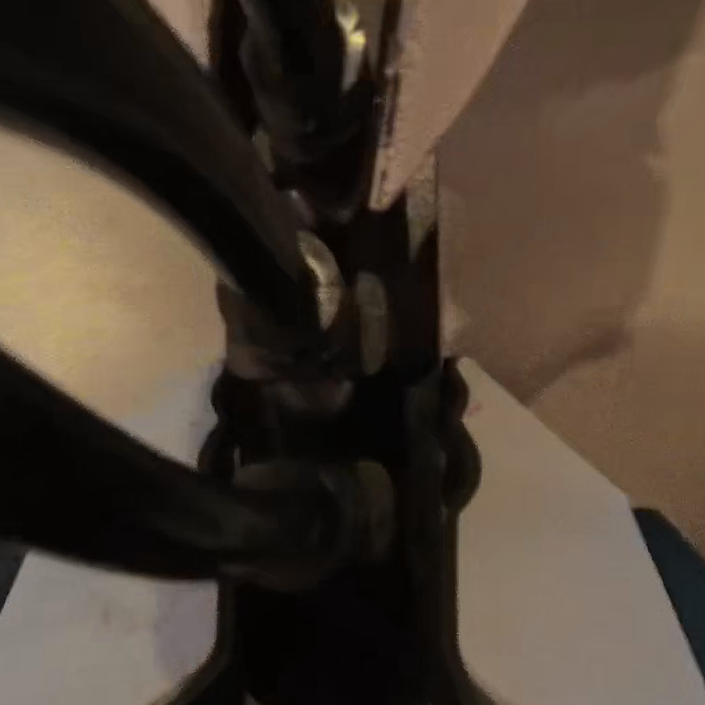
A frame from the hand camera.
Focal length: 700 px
The distance from the camera to the surface at x=117, y=552 is 51 millimetres.
Of the surface at x=311, y=404 and the surface at x=13, y=300, the one in front from the camera's view is the surface at x=311, y=404.
Relative to the camera, the surface at x=438, y=494 sits at a depth of 117 millimetres.
Along the camera's viewing axis, the surface at x=675, y=119 is 209 millimetres out.
As for the surface at x=653, y=391 and the surface at x=51, y=591, the farther away is the surface at x=653, y=391.
